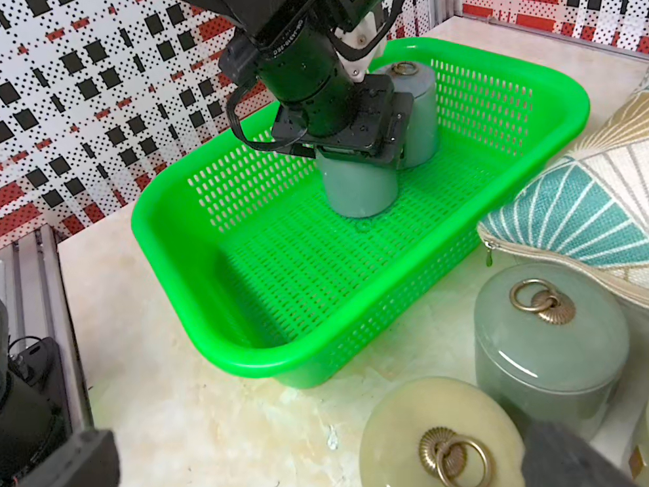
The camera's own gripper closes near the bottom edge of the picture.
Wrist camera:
distance from fingertips to the grey-green cylindrical tea canister located at (361,194) (inches) = 14.0
